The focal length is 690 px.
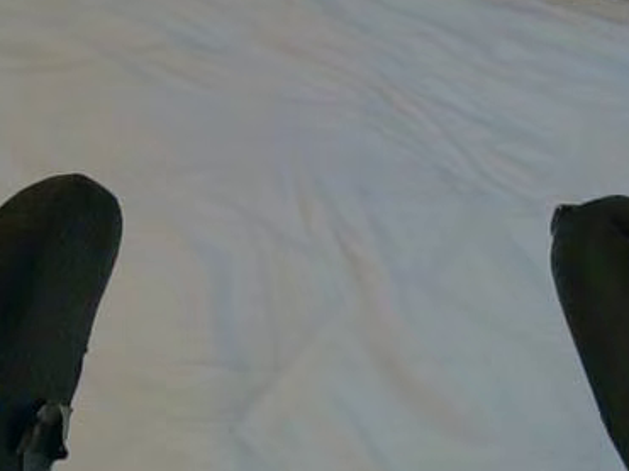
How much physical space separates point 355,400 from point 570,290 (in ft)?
0.623

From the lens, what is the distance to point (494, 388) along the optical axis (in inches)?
11.33

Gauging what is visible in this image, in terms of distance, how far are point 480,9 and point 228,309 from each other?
0.328 m

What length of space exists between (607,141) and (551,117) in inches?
1.35

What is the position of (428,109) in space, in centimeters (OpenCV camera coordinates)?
(6.9, -7.7, 42.0)

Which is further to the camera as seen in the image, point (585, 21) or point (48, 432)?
point (585, 21)

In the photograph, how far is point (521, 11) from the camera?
1.664ft

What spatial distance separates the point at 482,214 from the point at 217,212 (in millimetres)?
134

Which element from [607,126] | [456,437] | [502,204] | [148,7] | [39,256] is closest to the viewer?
[39,256]

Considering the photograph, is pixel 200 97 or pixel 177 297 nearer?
pixel 177 297

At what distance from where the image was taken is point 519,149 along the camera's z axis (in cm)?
39.6

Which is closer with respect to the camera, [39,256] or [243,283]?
[39,256]

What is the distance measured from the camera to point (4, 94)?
0.407m

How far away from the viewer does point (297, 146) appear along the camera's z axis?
388 mm

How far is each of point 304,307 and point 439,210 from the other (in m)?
0.095

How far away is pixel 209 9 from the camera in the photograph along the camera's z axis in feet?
1.616

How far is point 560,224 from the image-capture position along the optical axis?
0.344 feet

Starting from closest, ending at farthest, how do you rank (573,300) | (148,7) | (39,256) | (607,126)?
(39,256) → (573,300) → (607,126) → (148,7)

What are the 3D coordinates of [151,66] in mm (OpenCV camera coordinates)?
(-105, -109, 436)

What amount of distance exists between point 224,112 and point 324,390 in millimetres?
192

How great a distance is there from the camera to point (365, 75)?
44.2cm

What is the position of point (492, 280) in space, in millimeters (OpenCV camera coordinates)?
(82, 20, 327)

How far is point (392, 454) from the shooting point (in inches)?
10.46
